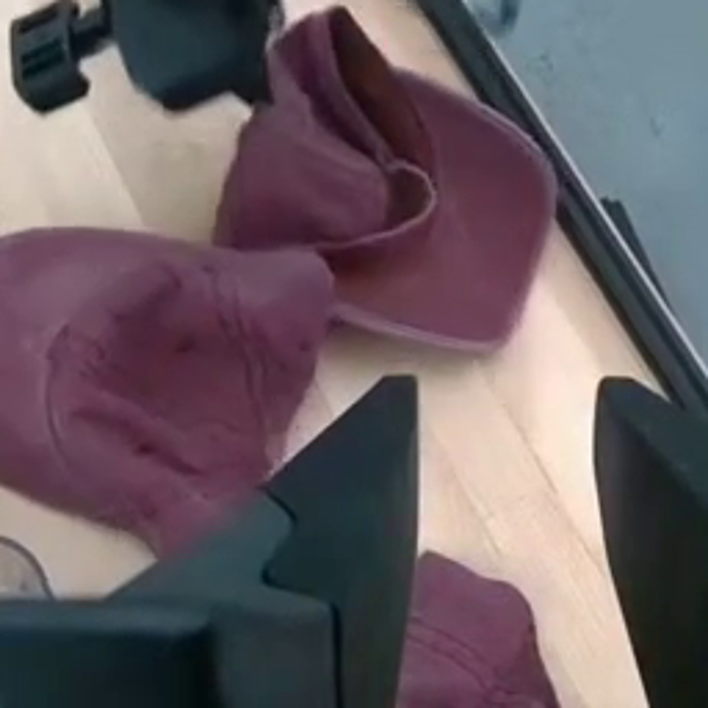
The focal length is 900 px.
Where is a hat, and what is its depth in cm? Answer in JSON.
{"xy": [112, 341], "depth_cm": 43.4}
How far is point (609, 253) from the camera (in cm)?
58.0
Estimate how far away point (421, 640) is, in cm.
43.9
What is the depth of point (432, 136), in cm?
54.4
